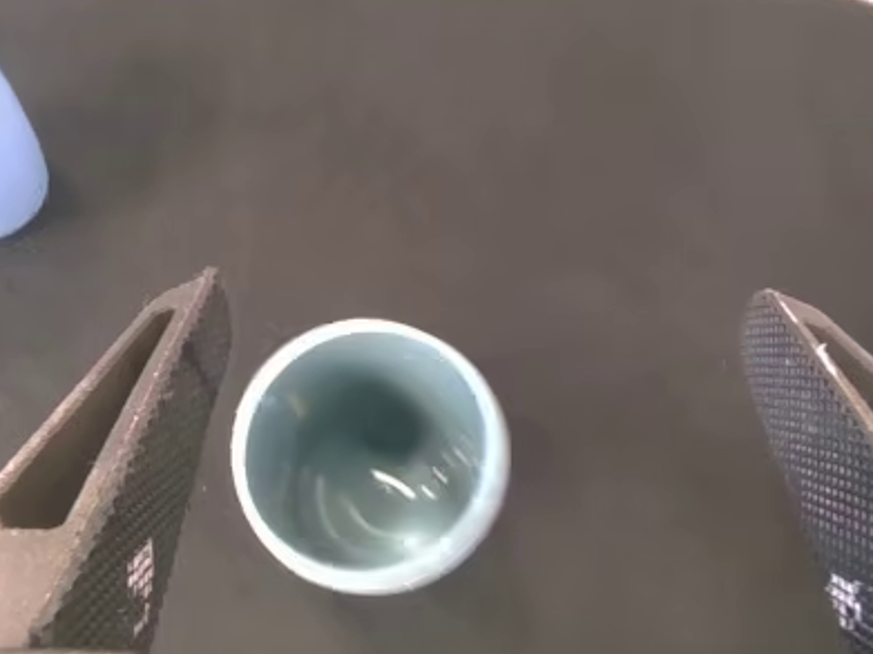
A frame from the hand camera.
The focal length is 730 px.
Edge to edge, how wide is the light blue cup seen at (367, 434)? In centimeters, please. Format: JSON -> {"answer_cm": 7.4}
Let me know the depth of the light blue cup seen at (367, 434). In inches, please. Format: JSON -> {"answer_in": 11.3}
